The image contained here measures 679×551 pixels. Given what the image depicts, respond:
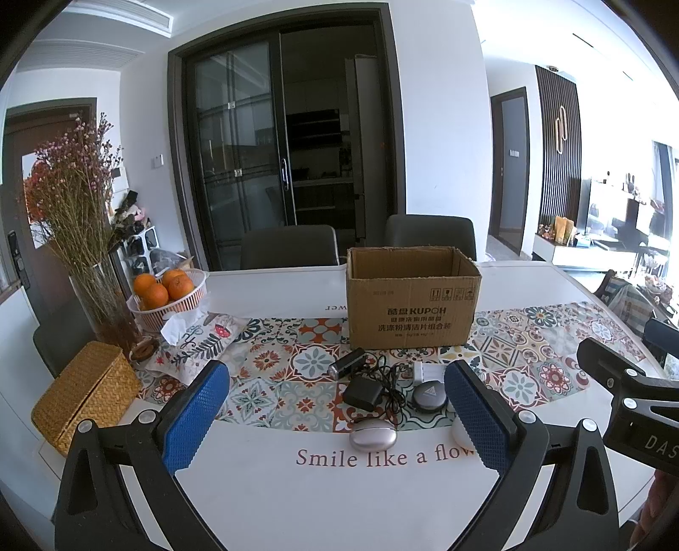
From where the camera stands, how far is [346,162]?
10.549ft

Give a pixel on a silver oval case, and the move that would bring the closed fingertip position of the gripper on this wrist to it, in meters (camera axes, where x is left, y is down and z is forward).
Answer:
(372,435), offset (-0.047, 0.157, 0.170)

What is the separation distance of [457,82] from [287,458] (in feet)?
6.275

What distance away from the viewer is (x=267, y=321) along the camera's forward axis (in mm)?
603

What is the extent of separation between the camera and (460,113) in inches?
48.00

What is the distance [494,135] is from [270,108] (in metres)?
3.248

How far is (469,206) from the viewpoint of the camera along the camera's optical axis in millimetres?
1510

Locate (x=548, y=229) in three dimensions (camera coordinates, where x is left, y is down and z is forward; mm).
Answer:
(-2269, -624, 2053)

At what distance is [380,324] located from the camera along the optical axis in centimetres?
45.3

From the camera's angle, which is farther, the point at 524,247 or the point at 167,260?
the point at 524,247

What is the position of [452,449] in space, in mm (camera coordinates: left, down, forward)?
(-160, 223, 284)

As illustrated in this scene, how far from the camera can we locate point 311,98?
2.779 metres

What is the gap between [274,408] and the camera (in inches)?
14.94

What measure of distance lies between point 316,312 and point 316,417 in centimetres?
29.8

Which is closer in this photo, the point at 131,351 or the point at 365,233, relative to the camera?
the point at 131,351

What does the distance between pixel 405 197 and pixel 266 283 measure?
44.18 inches

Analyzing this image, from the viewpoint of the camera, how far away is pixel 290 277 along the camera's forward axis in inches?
31.66
